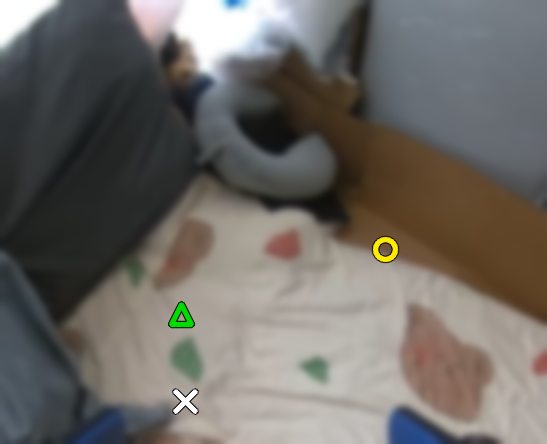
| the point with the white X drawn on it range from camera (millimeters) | 578 |
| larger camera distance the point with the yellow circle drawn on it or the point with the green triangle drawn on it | point with the yellow circle drawn on it |
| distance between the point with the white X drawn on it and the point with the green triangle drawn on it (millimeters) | 157 |
